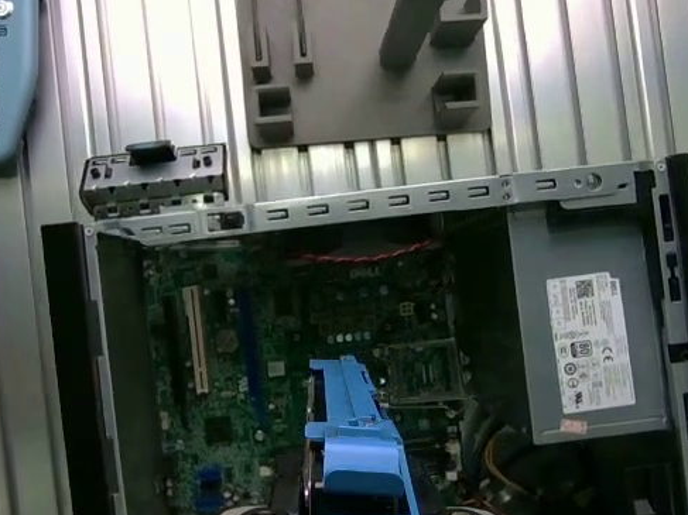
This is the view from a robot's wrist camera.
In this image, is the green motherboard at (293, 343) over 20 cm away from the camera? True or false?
true
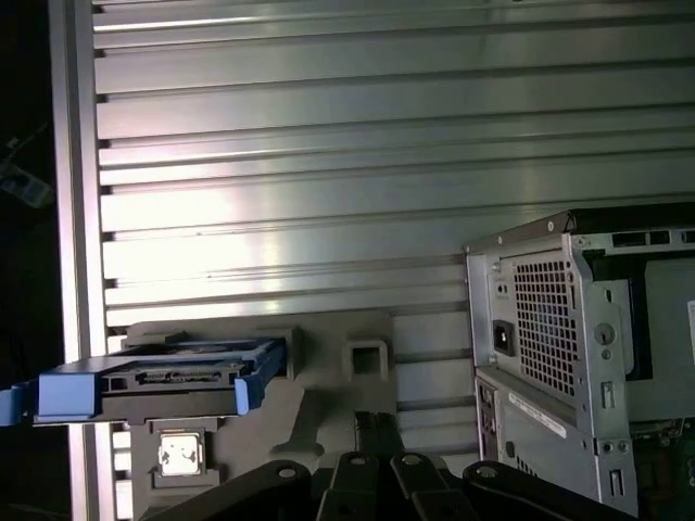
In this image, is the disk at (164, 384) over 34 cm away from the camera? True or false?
false
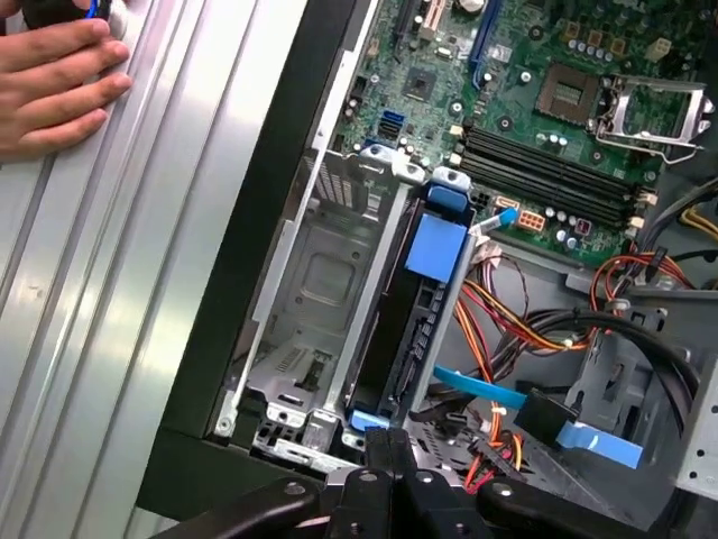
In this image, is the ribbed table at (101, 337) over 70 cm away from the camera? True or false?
false
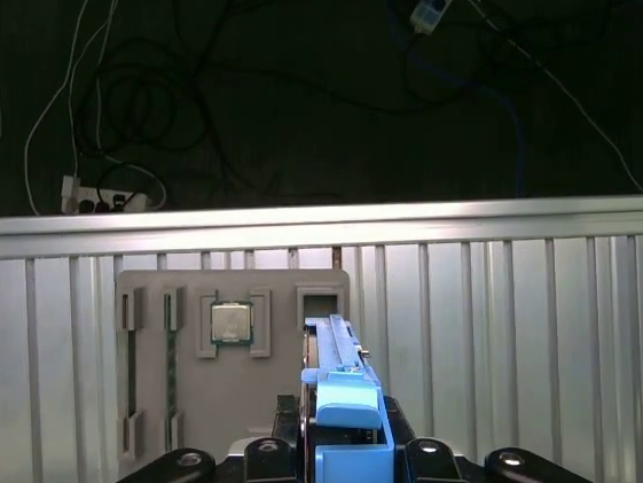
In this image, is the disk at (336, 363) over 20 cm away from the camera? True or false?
false
